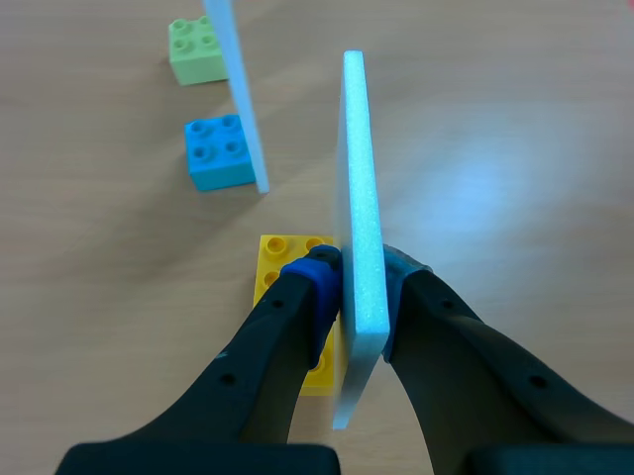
the blue brick near (x=219, y=151) to the card near (x=359, y=187) dist: 12 centimetres.
far object the blue brick near (x=219, y=151) vs the green brick near (x=198, y=49): The green brick.
3D distance between the spot at pixel (x=262, y=389) and the green brick near (x=198, y=49): 22 centimetres.
